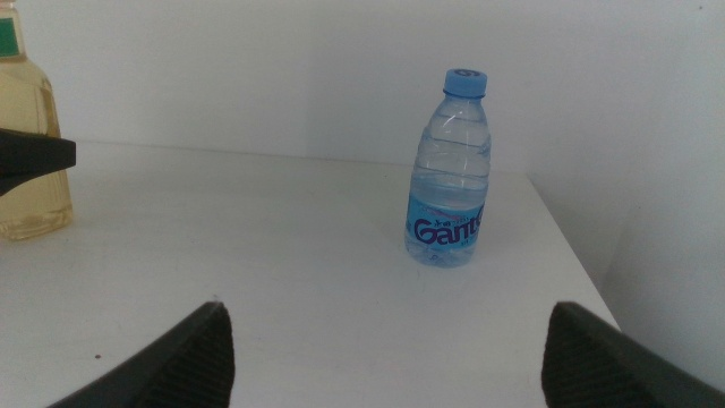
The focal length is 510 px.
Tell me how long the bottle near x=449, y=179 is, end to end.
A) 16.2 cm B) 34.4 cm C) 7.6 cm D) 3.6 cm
A
